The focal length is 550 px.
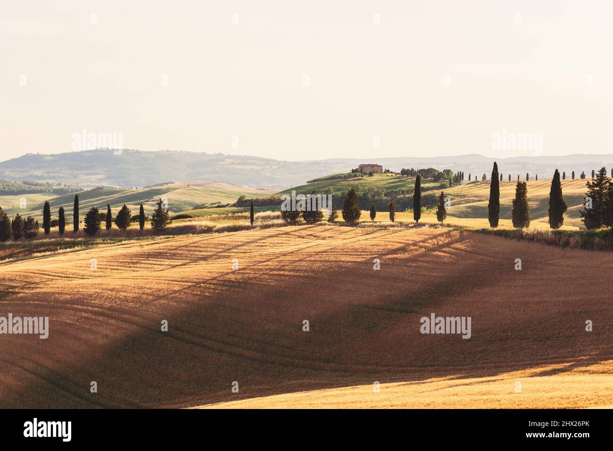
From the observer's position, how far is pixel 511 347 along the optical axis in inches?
1437

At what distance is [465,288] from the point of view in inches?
1865

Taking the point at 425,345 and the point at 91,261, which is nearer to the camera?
the point at 425,345

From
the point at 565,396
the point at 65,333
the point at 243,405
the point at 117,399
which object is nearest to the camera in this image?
the point at 565,396

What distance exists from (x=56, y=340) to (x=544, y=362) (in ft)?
109

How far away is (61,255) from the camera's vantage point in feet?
248

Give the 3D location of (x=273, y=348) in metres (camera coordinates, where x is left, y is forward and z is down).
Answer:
(2.28, 37.84, 8.45)

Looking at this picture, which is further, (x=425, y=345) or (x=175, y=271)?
(x=175, y=271)

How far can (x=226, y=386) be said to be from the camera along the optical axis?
33.8 metres

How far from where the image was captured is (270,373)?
3491 cm

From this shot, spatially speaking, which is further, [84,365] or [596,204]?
[596,204]

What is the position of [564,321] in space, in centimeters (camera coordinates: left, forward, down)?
(-1853, 3969, 687)

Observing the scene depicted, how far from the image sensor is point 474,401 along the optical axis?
22.8 m

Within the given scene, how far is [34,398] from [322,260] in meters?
29.8

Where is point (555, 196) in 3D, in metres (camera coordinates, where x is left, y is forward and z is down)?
(-31.69, 70.31, -3.75)

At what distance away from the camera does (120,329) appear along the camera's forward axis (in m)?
40.8

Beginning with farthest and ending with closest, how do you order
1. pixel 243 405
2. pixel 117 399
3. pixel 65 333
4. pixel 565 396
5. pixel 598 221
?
1. pixel 598 221
2. pixel 65 333
3. pixel 117 399
4. pixel 243 405
5. pixel 565 396

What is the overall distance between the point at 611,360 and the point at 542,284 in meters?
14.7

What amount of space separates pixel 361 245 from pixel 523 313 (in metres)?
23.3

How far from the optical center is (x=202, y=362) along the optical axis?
36500 millimetres

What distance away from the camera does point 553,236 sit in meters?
58.9

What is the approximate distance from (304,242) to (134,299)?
26.7 m

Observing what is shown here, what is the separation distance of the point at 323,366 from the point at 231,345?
7.06 m
